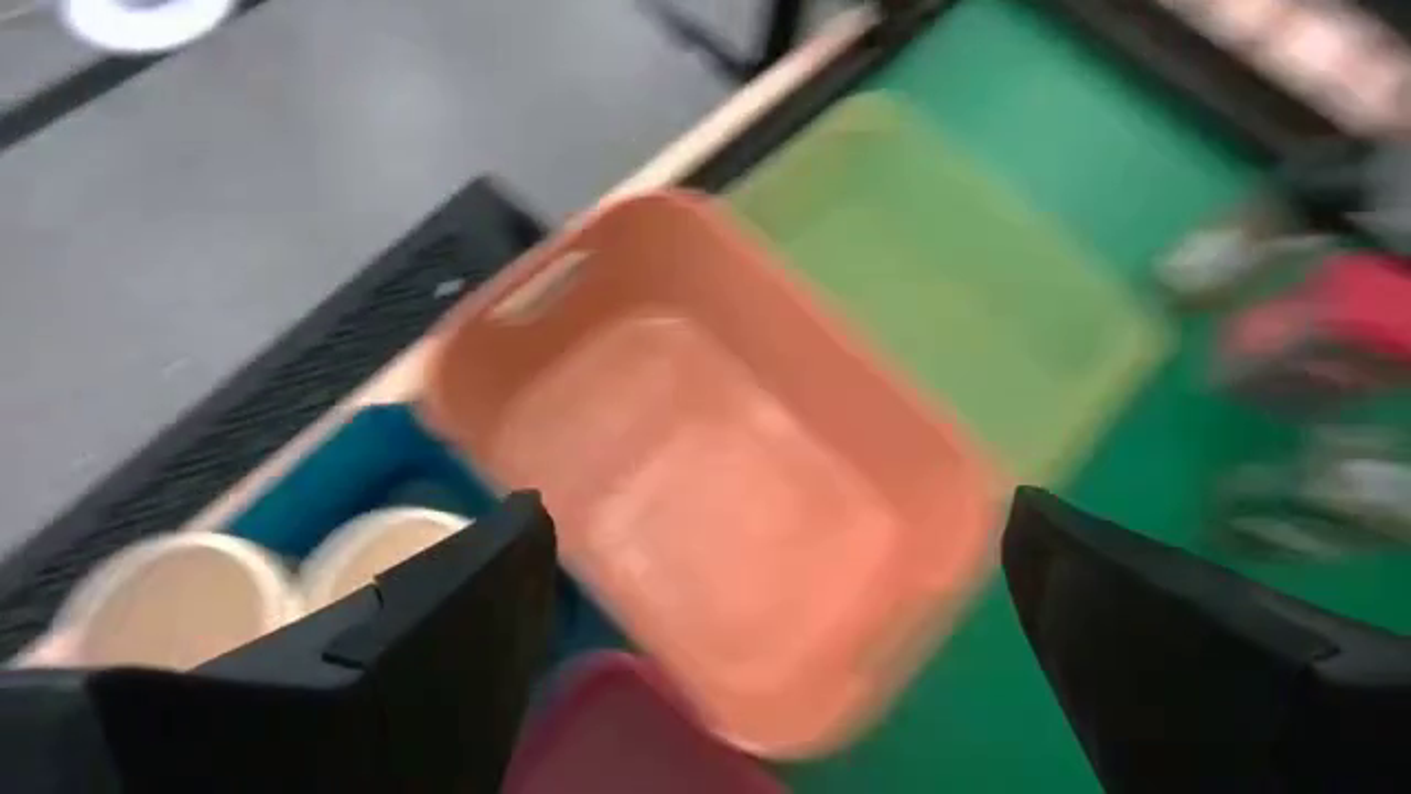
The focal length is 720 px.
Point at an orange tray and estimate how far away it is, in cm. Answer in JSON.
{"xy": [772, 497], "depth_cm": 33.7}
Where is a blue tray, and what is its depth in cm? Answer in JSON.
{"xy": [380, 466], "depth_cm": 29.2}
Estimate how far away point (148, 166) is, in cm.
127.0
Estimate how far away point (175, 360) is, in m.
1.175
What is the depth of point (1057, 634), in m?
0.091
